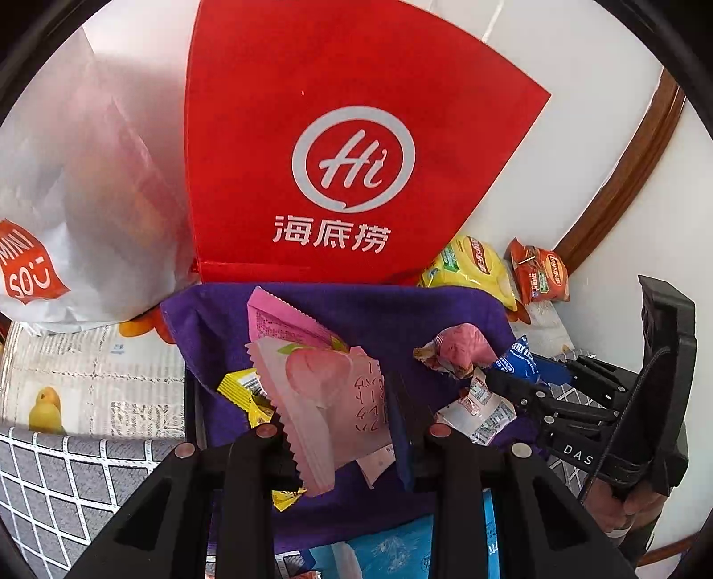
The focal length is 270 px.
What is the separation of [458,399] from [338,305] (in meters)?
0.15

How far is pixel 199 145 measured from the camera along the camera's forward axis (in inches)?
4.87

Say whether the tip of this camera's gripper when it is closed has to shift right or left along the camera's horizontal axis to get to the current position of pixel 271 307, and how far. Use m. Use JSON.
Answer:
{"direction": "left", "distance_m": 0.056}

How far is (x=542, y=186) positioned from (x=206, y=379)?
53.0cm

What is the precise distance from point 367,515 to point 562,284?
55.2cm

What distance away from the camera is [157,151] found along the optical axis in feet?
0.59

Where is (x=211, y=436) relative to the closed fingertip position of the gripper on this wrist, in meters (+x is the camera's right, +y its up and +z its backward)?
(-0.099, -0.056, -0.031)

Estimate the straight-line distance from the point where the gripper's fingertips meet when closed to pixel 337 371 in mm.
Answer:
37

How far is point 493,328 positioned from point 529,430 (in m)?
0.13

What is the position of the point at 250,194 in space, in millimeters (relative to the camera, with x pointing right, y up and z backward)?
(-69, 79, -167)

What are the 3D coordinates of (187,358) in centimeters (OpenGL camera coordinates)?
(-11.8, -3.6, -17.0)

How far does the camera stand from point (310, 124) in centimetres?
13.3

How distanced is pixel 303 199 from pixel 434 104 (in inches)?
4.40

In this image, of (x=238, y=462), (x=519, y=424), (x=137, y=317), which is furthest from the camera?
(x=519, y=424)

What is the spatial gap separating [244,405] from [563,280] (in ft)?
1.97

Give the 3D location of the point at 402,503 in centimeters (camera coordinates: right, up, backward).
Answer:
(3.9, -14.8, -16.8)

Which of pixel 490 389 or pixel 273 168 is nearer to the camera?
pixel 273 168

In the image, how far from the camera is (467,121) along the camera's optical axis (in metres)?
0.14

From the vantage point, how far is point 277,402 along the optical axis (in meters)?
0.08

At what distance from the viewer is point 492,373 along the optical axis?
0.585 ft

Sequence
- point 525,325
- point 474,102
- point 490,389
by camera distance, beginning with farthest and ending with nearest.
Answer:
point 525,325
point 490,389
point 474,102

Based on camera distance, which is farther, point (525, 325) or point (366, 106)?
point (525, 325)

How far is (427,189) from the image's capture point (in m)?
0.19

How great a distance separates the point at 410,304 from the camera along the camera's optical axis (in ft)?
0.94

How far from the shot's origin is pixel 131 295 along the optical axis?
0.18m

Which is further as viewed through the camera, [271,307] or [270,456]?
[271,307]

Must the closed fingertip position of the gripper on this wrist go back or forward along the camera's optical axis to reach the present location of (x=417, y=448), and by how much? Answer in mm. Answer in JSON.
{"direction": "back", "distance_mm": 60}
